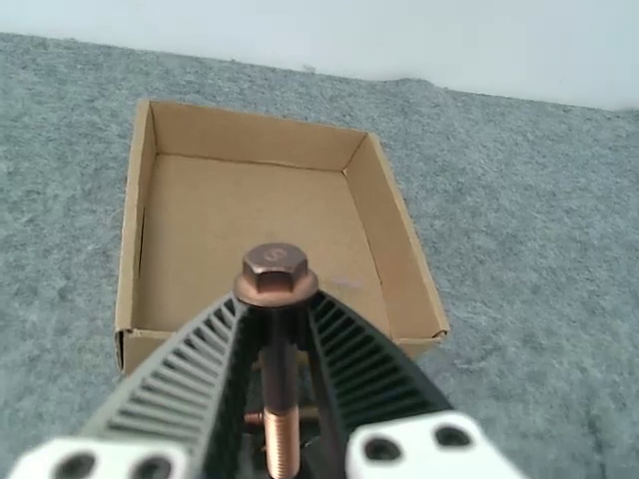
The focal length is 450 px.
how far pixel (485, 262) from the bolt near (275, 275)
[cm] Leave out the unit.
24.6
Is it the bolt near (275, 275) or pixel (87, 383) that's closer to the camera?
bolt near (275, 275)
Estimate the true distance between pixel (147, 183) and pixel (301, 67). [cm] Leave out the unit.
24.5
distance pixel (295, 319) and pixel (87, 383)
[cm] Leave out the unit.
14.0
